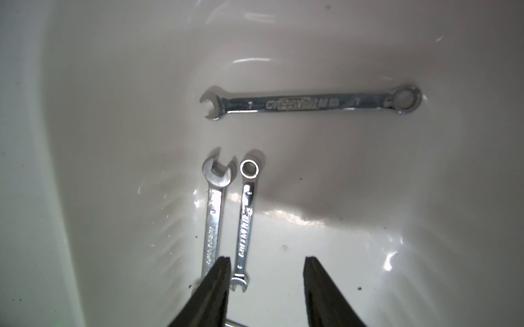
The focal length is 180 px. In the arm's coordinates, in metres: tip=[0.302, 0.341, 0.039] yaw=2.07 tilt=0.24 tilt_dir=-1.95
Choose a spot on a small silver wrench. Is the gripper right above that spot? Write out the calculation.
Small silver wrench: pixel (219, 178)
Where the gripper would land: (269, 229)
Gap right in the picture ~ -0.032 m
Gap up in the picture ~ 0.032 m
Picture right, in the arm's axes = (cos(yaw), sin(yaw)) = (cos(2.07), sin(2.07)) = (-0.479, 0.878)
Picture up, in the arm's axes = (-sin(yaw), cos(yaw)) = (-0.878, -0.479)
Move = gap right * picture right + gap up * picture up = -0.032 * (-0.479, 0.878) + 0.032 * (-0.878, -0.479) = (-0.013, -0.043) m
Target = tip + move = (0.302, 0.341) + (-0.013, -0.043) = (0.289, 0.298) m
Distance to move = sqrt((-0.013)**2 + (-0.043)**2) = 0.045 m
Lined up (within 0.02 m)? 0.045 >= 0.02, so no
